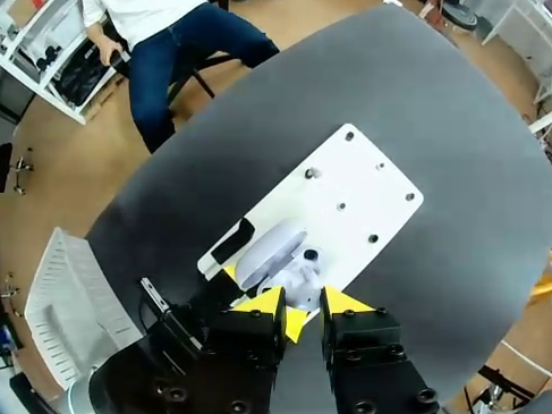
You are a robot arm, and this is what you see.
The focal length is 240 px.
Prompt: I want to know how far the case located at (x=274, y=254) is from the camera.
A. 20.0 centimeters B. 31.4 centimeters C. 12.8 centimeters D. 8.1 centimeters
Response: C

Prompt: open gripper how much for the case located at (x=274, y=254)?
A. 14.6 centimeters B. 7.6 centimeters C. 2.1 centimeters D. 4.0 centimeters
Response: C

